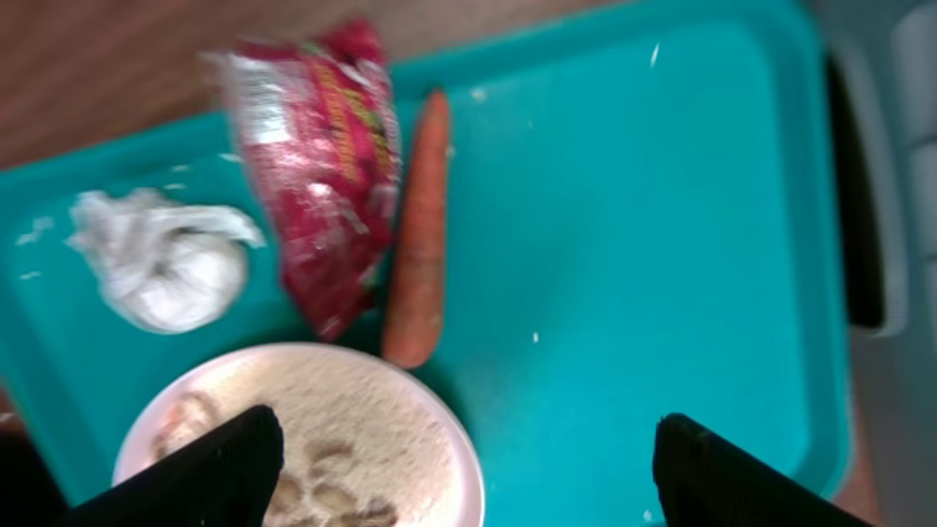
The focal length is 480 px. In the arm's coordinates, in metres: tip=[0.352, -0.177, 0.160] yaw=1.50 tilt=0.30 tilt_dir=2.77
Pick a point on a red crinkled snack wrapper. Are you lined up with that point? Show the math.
Red crinkled snack wrapper: pixel (308, 90)
Going straight down, the gripper lands at: (440, 286)
Error right in the image: about -0.056 m
Error up in the image: about 0.087 m
Image right, in the arm's axes = (cos(yaw), sin(yaw)) = (cos(1.50), sin(1.50)) = (0.071, 0.997)
Image up, in the arm's axes = (-sin(yaw), cos(yaw)) = (-0.997, 0.071)
Move = error right * image right + error up * image up = -0.056 * (0.071, 0.997) + 0.087 * (-0.997, 0.071) = (-0.091, -0.050) m
Target = tip + move = (0.352, -0.177) + (-0.091, -0.050) = (0.261, -0.227) m
Length of the move = sqrt((-0.091)^2 + (-0.050)^2) = 0.104 m
Lined up (within 0.02 m)? 0.104 >= 0.02, so no
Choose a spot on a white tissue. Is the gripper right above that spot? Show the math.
White tissue: pixel (164, 255)
Going straight down, the gripper lands at: (440, 286)
Error right in the image: about -0.125 m
Error up in the image: about 0.015 m
Image right, in the arm's axes = (cos(yaw), sin(yaw)) = (cos(1.50), sin(1.50)) = (0.071, 0.997)
Image up, in the arm's axes = (-sin(yaw), cos(yaw)) = (-0.997, 0.071)
Move = error right * image right + error up * image up = -0.125 * (0.071, 0.997) + 0.015 * (-0.997, 0.071) = (-0.024, -0.124) m
Target = tip + move = (0.352, -0.177) + (-0.024, -0.124) = (0.328, -0.301) m
Length of the move = sqrt((-0.024)^2 + (-0.124)^2) = 0.126 m
Lined up (within 0.02 m)? 0.126 >= 0.02, so no
